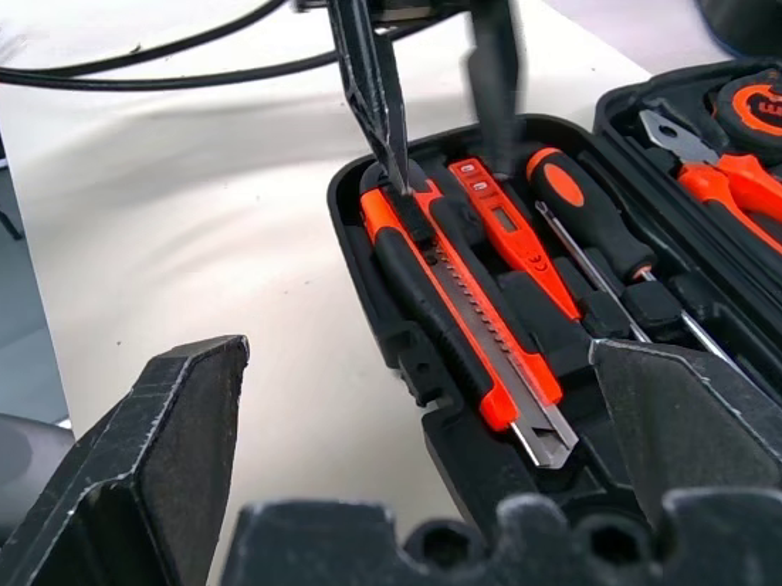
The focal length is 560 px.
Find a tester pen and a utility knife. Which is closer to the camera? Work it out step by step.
Tester pen: at (503, 236), depth: about 24.9 cm
Utility knife: at (453, 300), depth: about 22.4 cm
Compare the depths: 22.4 < 24.9
Answer: utility knife
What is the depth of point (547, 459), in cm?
19.1
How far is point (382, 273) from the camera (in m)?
0.237
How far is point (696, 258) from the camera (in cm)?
23.5
